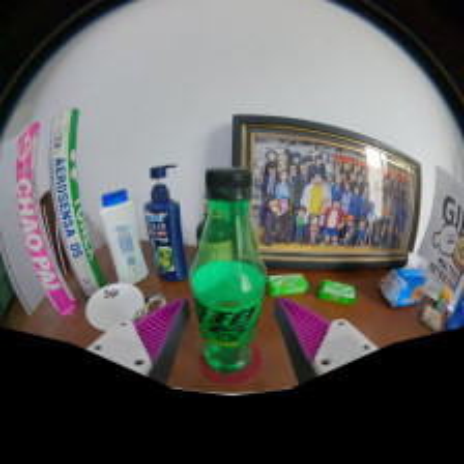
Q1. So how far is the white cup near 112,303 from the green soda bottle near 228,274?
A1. approximately 0.219 m

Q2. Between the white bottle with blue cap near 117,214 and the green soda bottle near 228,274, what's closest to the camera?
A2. the green soda bottle

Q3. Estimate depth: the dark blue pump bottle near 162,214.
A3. approximately 0.315 m

